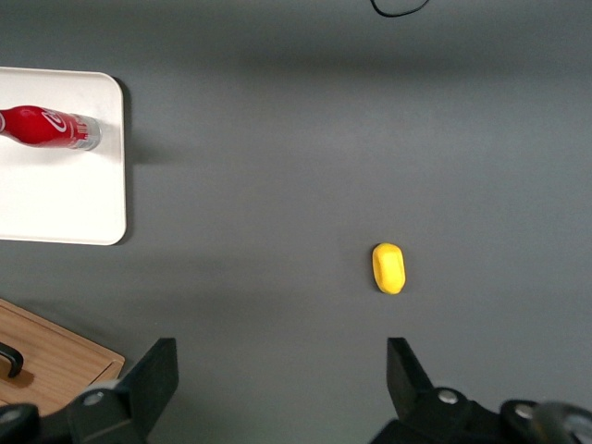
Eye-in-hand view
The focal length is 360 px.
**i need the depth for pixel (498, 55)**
53.5 cm

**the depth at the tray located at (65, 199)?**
56.9 cm

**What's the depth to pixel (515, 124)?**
55.1 cm

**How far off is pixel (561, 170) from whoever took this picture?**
56.2 cm

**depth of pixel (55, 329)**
59.1 cm

